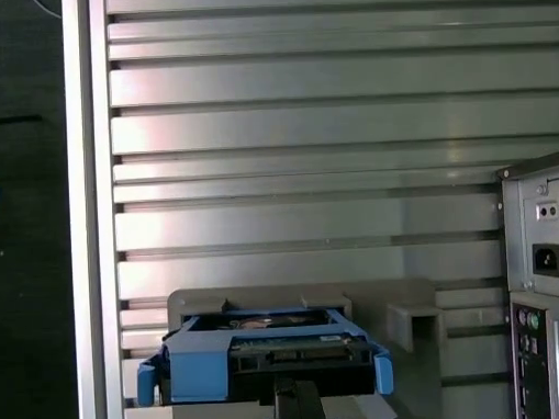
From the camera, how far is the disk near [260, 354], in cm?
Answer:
about 19.9 cm
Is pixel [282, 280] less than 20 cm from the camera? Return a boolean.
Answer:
false
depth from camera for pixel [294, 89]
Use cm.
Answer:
about 36.6 cm
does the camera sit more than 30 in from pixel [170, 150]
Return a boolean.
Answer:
false
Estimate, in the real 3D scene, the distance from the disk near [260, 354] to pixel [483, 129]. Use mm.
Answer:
about 285 mm
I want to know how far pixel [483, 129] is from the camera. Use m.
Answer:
about 0.372 m
